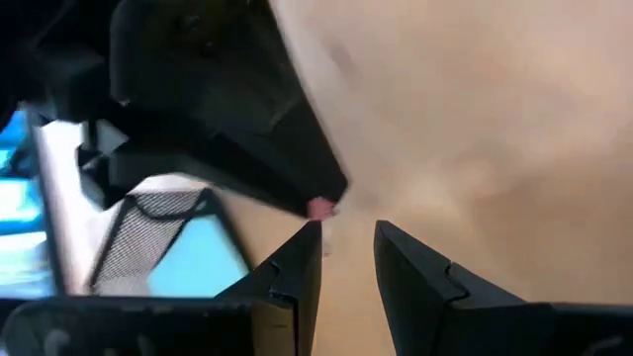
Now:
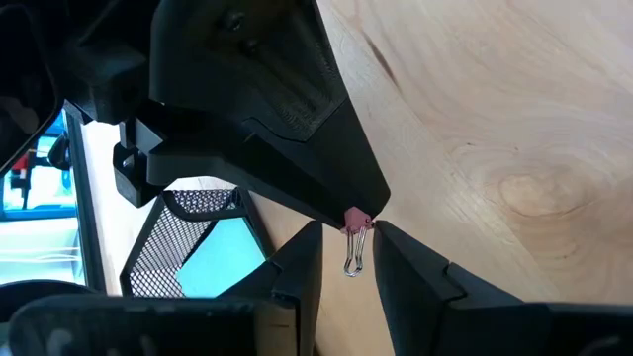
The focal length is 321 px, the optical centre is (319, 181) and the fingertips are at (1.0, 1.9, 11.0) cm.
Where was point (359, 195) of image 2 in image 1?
[321, 184]
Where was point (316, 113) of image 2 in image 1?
[275, 107]
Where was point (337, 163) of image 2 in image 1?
[297, 156]
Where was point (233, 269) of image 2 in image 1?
[205, 270]
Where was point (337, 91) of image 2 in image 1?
[293, 87]
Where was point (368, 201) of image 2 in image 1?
[329, 189]
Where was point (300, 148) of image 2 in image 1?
[261, 142]
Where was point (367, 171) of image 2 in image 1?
[327, 161]
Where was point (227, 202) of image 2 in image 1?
[196, 203]
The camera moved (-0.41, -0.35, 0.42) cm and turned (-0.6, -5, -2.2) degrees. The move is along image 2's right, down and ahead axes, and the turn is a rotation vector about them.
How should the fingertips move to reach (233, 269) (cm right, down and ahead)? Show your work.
Same point in image 1: (205, 270)
Lens distortion: small
With the camera's turn undone = (205, 270) rotated by (0.6, 5, 2.2) degrees = (233, 260)
Disparity in y = 260 - 269 = -9 px, too small to triangulate
Depth ≈ 19.8 cm
Right of the camera = (x - centre x) × depth / focal length = (233 - 319) × 19.8 / 321 = -5.3 cm
Down from the camera = (y - centre y) × depth / focal length = (269 - 181) × 19.8 / 321 = 5.4 cm
Offset = (right, down, depth) - fingertips = (-5.3, 5.4, 19.8) - (1.0, 1.9, 11.0) = (-6.3, 3.5, 8.8) cm
Would closing now pinch that exact spot? no
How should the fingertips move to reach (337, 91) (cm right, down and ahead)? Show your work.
Same point in image 1: (293, 87)
Lens distortion: small, but the shift is too small to rely on once the turn is undone
Depth ≈ 9.5 cm
Right of the camera = (x - centre x) × depth / focal length = (337 - 319) × 9.5 / 321 = 0.5 cm
Down from the camera = (y - centre y) × depth / focal length = (91 - 181) × 9.5 / 321 = -2.7 cm
Offset = (right, down, depth) - fingertips = (0.5, -2.7, 9.5) - (1.0, 1.9, 11.0) = (-0.5, -4.6, -1.5) cm
Would closing now pinch that exact spot? no
